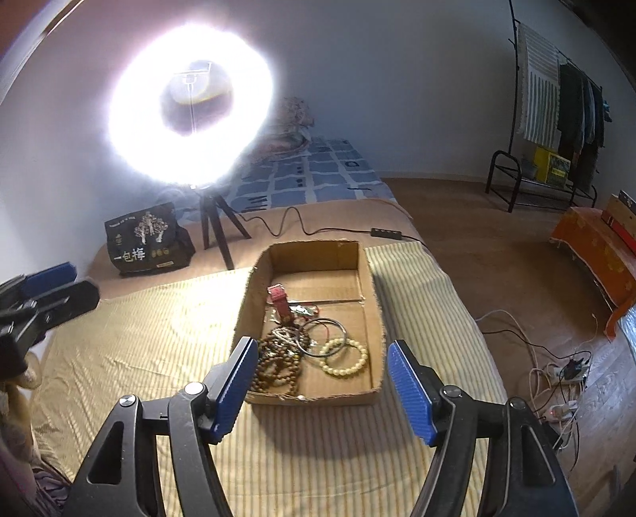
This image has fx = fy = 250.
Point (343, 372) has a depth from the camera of 29.0 cm.
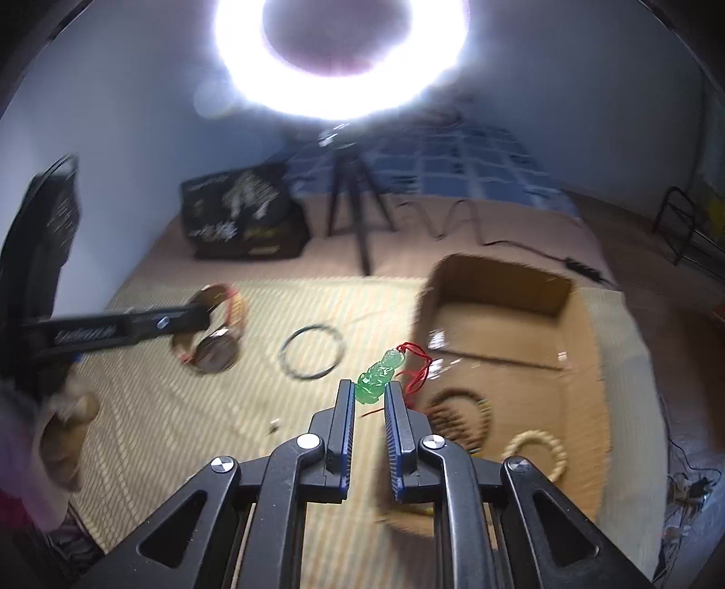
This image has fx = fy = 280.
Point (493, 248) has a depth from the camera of 39.4 cm.
